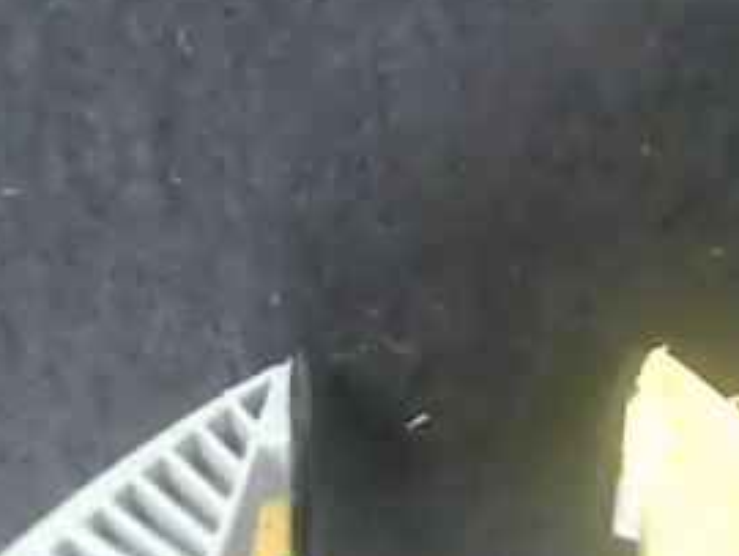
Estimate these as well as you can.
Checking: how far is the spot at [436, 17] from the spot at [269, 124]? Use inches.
0.7 inches

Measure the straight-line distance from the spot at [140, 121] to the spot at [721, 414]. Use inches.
2.3 inches

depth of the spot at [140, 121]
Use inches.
4.7 inches

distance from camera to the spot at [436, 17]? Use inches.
4.5 inches

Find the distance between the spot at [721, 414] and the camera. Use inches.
4.2 inches

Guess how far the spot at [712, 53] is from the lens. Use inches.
4.5 inches

